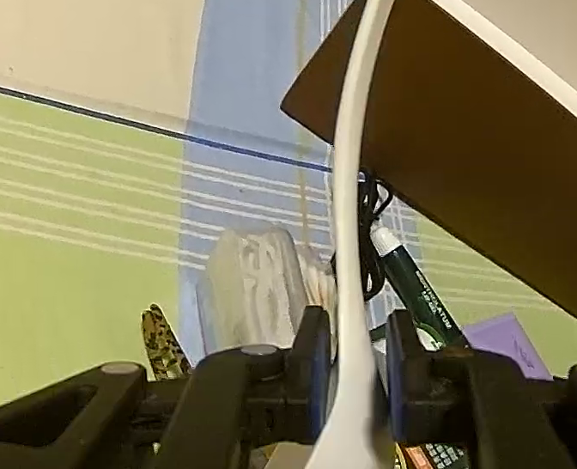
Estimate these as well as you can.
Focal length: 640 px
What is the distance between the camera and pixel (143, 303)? ~30.4 cm
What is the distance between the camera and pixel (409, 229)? ~40.4 cm
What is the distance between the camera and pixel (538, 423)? ~7.6 cm
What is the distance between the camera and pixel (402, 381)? ~10.6 cm
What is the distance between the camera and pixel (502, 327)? ~39.5 cm
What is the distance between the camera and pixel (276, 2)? ~44.6 cm
